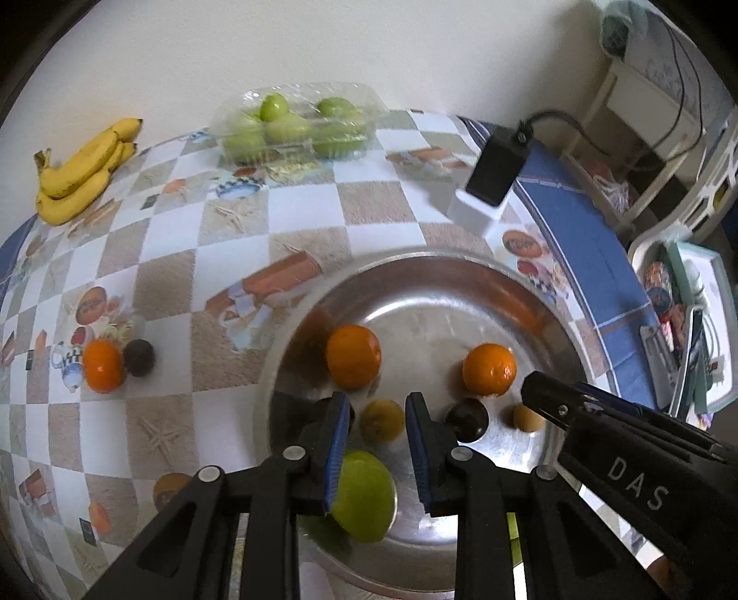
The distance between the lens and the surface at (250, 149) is 23.3 centimetres.
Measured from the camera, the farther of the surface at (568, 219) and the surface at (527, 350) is the surface at (568, 219).
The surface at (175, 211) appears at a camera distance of 21.7 centimetres.
